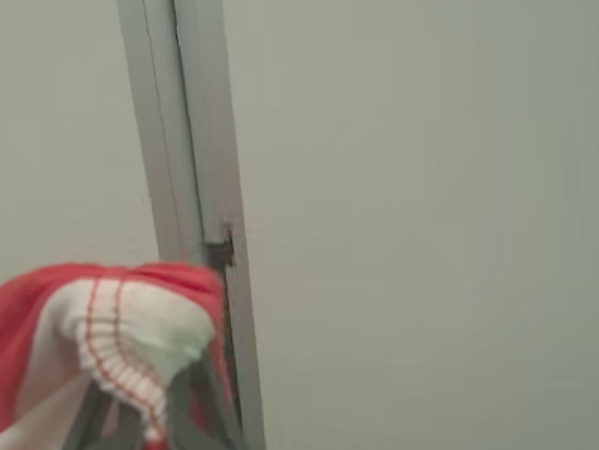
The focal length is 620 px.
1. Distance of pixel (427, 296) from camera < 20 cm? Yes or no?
no
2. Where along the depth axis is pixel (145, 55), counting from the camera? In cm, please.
43.9 cm
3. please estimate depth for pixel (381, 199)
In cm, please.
44.9 cm
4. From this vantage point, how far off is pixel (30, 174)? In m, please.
0.466 m
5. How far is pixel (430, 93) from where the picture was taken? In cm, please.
42.9 cm
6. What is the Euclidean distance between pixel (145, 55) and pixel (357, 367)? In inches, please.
10.9 in
